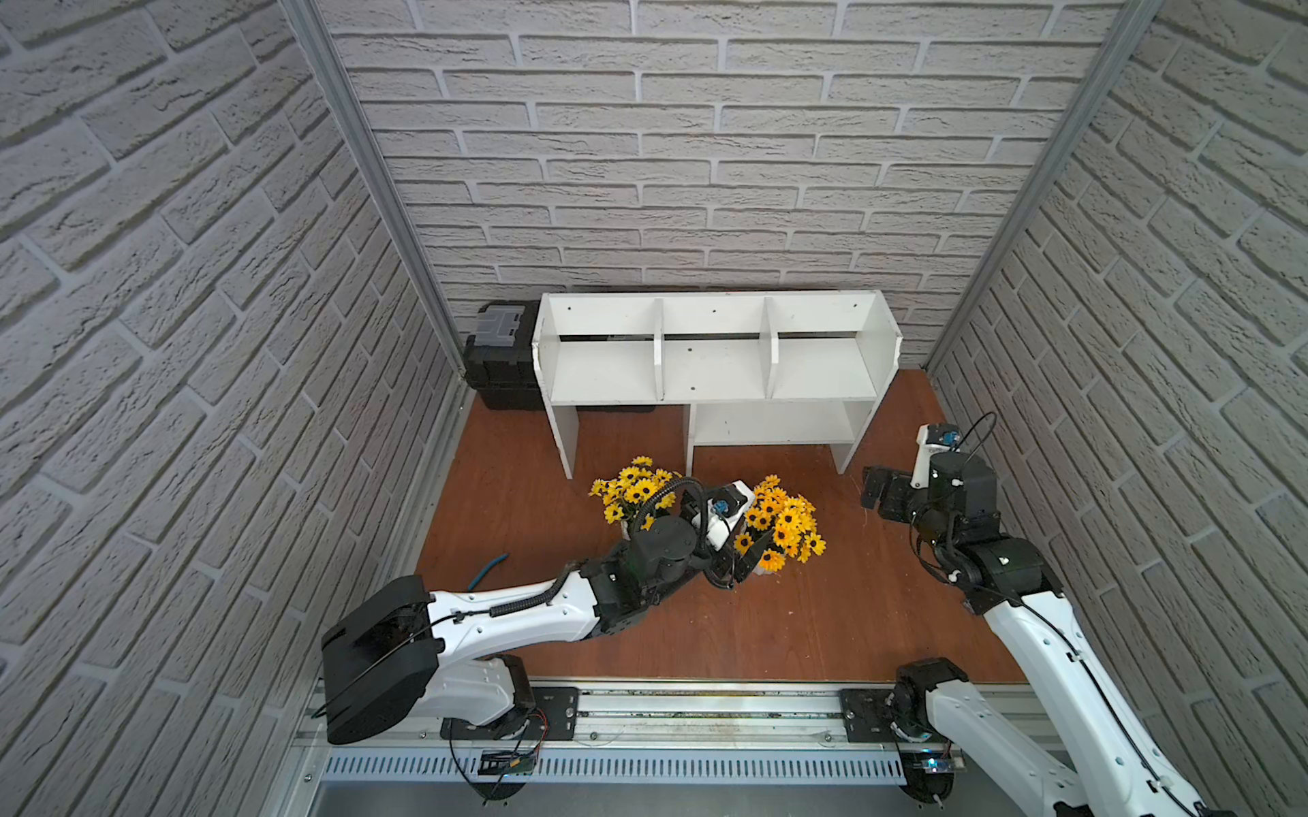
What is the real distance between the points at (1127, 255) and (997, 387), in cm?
34.4
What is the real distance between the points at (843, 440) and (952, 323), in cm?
45.4
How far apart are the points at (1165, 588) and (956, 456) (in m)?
0.398
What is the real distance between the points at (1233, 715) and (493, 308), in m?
1.333
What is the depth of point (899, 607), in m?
0.869
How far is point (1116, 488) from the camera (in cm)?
75.0
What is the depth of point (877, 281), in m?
1.092
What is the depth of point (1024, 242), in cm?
95.7
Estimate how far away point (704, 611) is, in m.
0.859
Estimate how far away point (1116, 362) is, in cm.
75.1
